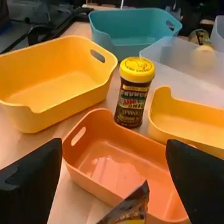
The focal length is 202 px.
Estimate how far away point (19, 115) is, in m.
0.282
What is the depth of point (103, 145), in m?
0.308
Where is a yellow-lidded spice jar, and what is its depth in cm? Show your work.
Position in the image: (136, 93)
Endpoints: (119, 91), (147, 94)
Size in pixels = √((147 − 119)² + (94 − 91)²) = 28 px
Physical size ≈ 4.1 cm
Distance from the camera = focal length × physical size / size in pixels = 202 × 4.1 / 28 = 29.6 cm
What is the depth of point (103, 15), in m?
0.545
